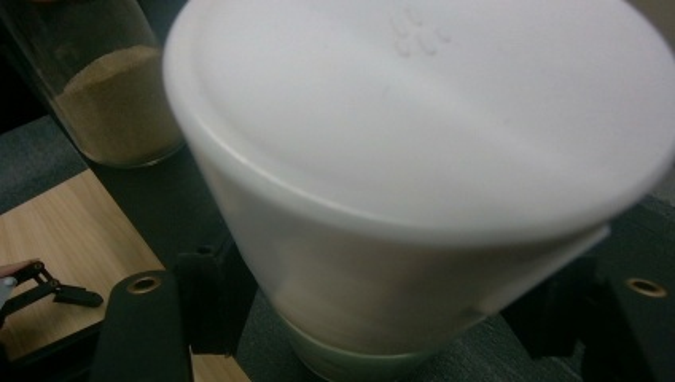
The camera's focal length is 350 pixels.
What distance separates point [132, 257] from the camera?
roughly 38.8 cm
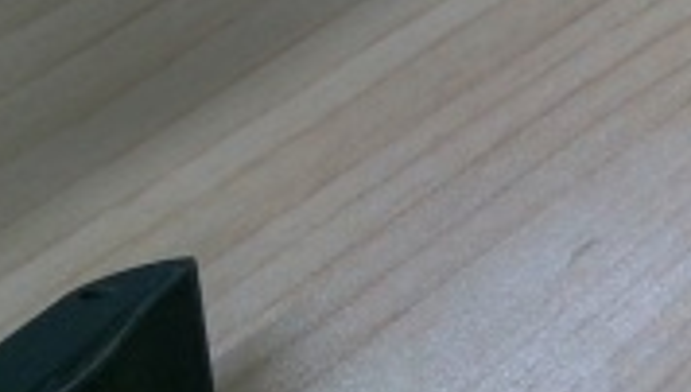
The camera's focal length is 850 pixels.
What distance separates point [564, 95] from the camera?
roughly 14.9 cm
